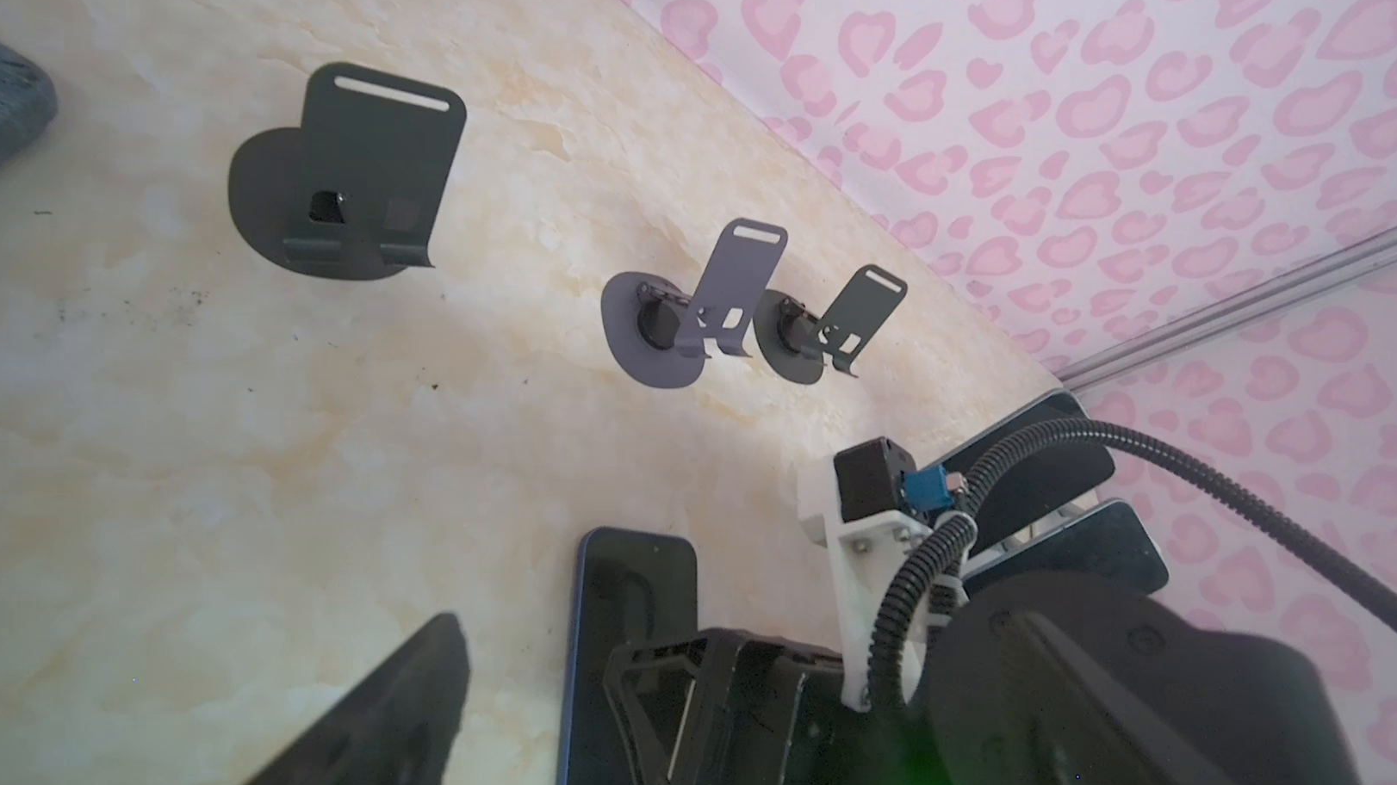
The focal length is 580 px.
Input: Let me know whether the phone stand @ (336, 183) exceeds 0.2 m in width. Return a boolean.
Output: False
